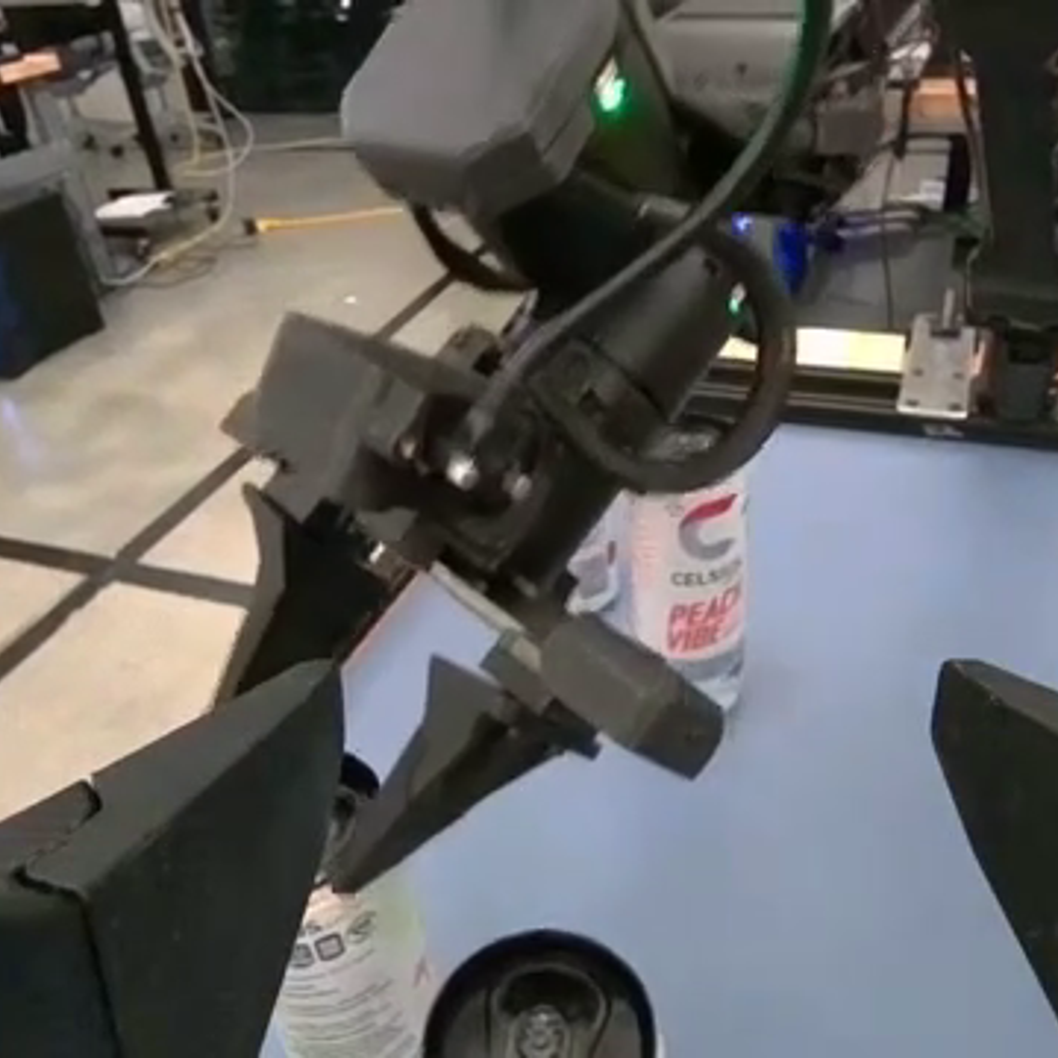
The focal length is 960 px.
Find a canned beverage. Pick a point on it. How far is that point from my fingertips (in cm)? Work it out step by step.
Where the fingertips would meet: at (642, 705), depth: about 11.0 cm
Canned beverage: at (548, 997), depth: about 24.1 cm
Forward = object depth - fingertip depth = 24.1 - 11.0 = 13.1 cm
Right of the fingertips: about -1.2 cm
Down from the fingertips: about 9.8 cm
Total distance = sqrt(forward^2 + right^2 + down^2) = sqrt(13.1^2 + (-1.2)^2 + 9.8^2) = 16.4 cm
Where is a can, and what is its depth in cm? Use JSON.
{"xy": [357, 980], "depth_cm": 31.8}
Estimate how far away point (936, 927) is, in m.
0.430
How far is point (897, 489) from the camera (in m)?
0.741
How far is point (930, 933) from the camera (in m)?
0.428
